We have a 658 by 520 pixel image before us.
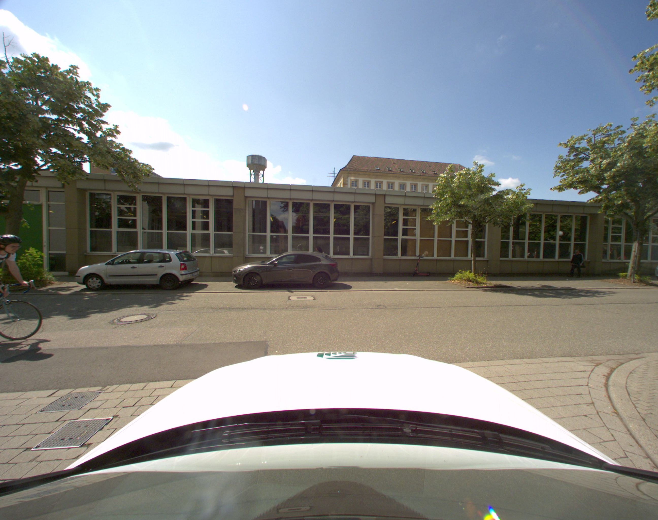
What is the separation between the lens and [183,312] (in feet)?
19.7

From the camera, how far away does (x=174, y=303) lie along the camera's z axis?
22.9 feet

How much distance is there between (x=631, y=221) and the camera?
42.9 ft

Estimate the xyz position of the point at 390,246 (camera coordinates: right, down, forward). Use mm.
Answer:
(4095, -826, 17891)

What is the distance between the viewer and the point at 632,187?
1201 centimetres

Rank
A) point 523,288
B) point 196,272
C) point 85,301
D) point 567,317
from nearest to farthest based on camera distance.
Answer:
point 567,317 → point 85,301 → point 196,272 → point 523,288

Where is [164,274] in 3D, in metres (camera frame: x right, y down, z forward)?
(-6.33, 0.60, 9.24)

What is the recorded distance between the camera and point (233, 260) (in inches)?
515

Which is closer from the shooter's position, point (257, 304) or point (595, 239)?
point (257, 304)

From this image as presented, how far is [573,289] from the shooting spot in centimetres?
1101

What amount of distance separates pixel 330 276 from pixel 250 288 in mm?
3177

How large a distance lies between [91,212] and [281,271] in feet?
36.1

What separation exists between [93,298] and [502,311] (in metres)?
12.0

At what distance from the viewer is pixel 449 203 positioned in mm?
11145

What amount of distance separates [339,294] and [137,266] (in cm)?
734

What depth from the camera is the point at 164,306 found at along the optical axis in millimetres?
6564

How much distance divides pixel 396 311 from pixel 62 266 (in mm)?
17371

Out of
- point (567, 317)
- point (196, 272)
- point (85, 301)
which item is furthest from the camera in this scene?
point (196, 272)

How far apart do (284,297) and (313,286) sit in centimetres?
238

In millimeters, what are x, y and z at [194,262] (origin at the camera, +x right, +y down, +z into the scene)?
(-5576, 177, 9834)

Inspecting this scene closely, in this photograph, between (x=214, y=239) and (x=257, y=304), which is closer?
(x=257, y=304)

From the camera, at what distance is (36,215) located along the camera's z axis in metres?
11.9

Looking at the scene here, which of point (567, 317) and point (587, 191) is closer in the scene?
point (567, 317)
